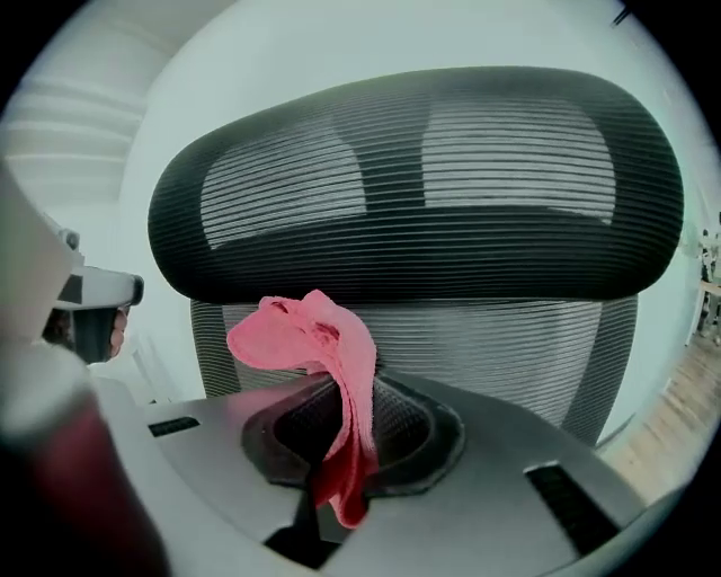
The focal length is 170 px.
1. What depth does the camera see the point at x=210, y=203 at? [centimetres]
Maybe 10.0 centimetres.
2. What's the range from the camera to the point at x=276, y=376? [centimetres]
16.0 centimetres.
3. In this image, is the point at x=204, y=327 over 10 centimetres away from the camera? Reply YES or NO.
YES.
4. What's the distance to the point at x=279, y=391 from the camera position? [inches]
It's about 2.7 inches away.
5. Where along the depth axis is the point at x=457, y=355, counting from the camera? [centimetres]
11.4 centimetres or so.
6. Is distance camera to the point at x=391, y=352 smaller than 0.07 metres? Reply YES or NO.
NO.
